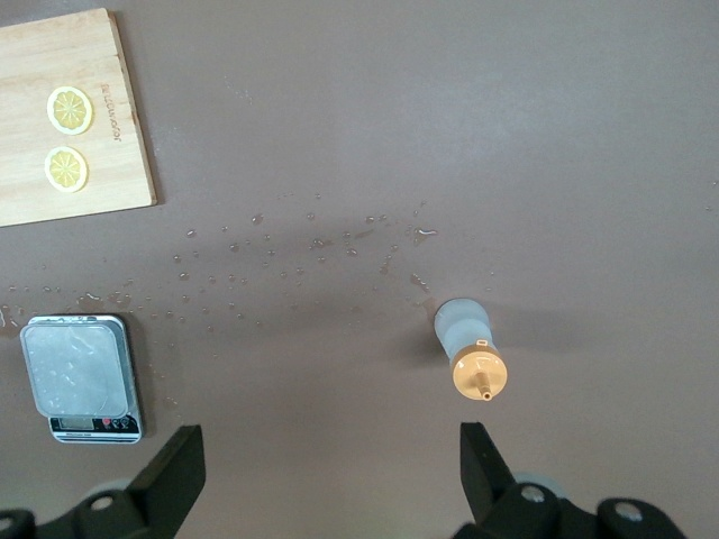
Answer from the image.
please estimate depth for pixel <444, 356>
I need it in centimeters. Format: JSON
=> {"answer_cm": 59.7}
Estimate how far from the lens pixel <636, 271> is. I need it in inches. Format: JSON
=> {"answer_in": 21.5}
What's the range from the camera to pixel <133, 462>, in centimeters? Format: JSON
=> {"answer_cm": 68.5}
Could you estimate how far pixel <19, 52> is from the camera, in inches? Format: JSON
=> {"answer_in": 21.3}
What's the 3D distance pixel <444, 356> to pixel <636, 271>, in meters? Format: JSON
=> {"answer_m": 0.267}
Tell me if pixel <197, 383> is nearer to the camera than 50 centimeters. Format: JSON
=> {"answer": false}
